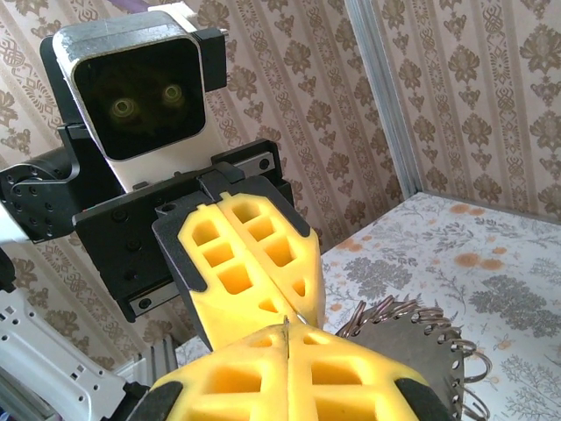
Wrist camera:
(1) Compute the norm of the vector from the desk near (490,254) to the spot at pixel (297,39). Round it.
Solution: 58 centimetres.
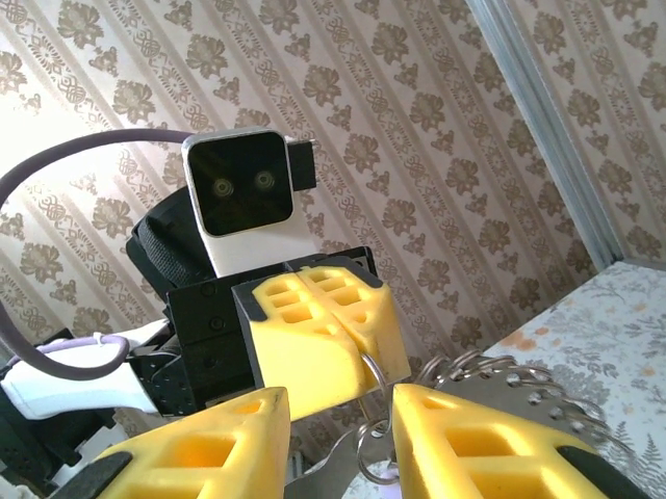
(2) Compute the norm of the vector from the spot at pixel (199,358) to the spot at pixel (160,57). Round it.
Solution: 65 centimetres.
